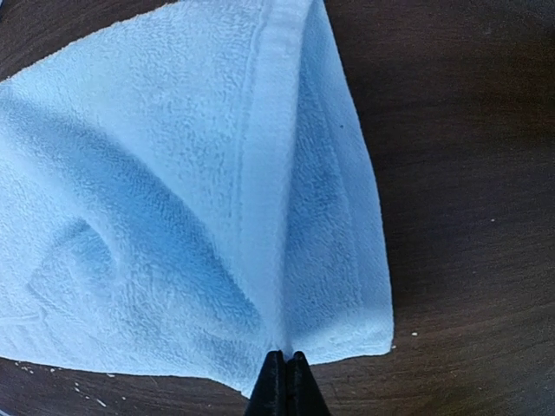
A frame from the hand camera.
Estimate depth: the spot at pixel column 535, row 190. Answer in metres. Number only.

0.102

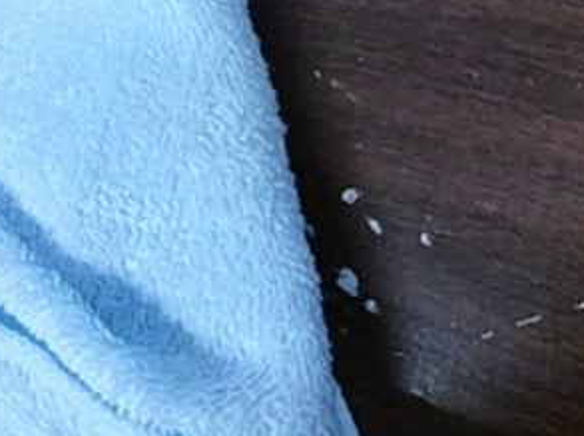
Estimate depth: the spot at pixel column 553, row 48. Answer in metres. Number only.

0.104

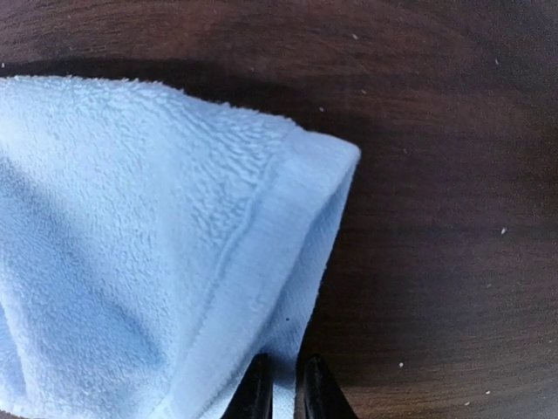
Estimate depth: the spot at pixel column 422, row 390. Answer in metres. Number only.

0.096

